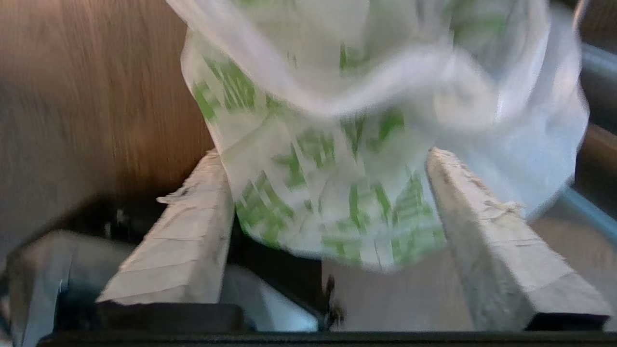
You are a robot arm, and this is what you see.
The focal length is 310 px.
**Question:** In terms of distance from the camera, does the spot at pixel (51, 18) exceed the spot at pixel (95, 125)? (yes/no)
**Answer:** no

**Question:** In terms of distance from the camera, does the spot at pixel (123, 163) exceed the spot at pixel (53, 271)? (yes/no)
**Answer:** yes

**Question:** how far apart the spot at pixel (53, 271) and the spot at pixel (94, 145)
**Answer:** roughly 27.6 cm

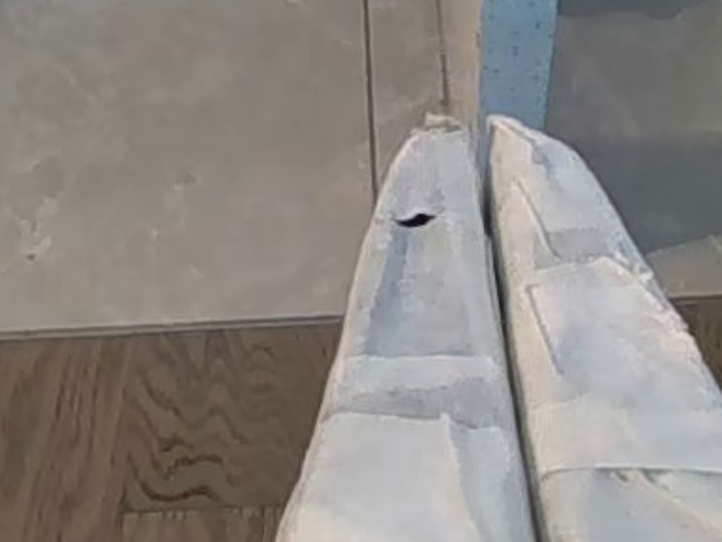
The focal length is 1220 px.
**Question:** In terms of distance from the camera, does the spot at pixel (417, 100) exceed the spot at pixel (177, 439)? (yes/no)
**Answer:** yes

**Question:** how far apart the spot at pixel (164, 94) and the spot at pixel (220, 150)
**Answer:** roughly 7.8 cm

